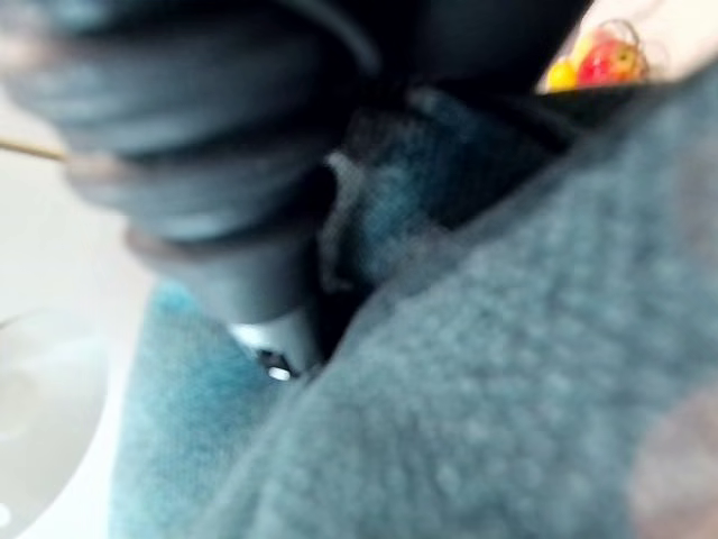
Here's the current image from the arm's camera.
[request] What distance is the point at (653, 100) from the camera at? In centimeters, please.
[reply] Roughly 6.0 cm from the viewpoint.
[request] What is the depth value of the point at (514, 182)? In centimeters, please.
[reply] 8.0 cm, roughly.
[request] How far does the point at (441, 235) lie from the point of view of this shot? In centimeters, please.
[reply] The camera is 7.8 cm from the point at (441, 235).
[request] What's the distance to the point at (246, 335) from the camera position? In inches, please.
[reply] Somewhere near 3.2 in.
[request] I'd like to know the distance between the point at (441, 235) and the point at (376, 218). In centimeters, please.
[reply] roughly 1.8 cm
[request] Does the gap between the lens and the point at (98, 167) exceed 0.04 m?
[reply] Yes.
